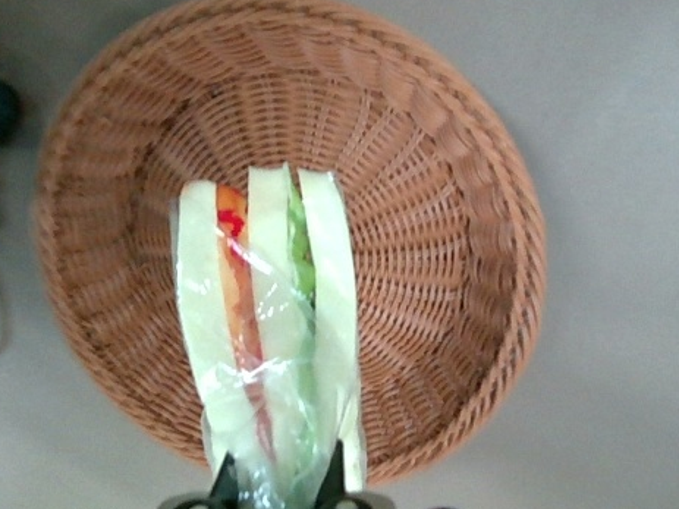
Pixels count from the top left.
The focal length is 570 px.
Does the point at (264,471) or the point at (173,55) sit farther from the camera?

point at (173,55)

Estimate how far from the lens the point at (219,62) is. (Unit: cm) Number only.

31.7

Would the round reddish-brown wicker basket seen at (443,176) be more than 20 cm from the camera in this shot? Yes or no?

Yes.

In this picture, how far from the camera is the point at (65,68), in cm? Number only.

36.0

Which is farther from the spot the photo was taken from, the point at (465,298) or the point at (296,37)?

point at (465,298)

